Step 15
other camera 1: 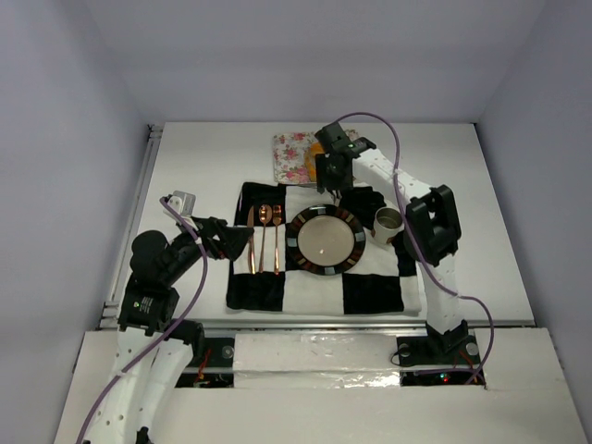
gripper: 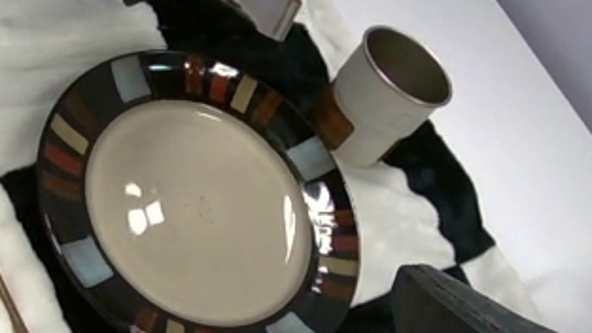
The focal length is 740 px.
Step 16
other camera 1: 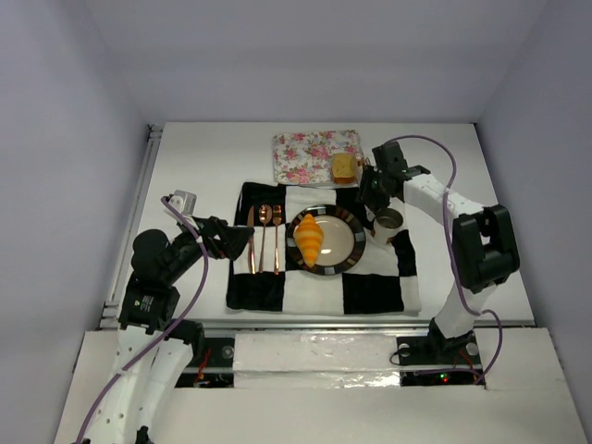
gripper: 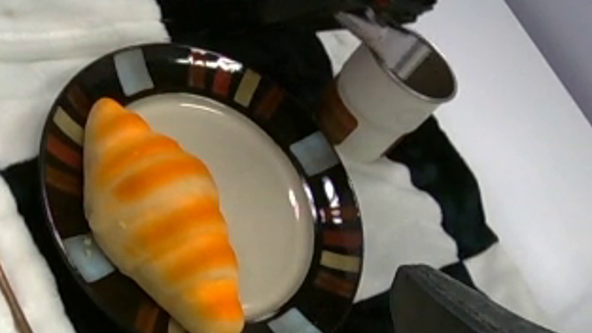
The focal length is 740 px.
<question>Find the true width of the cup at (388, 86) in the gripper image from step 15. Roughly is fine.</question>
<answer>69 mm</answer>
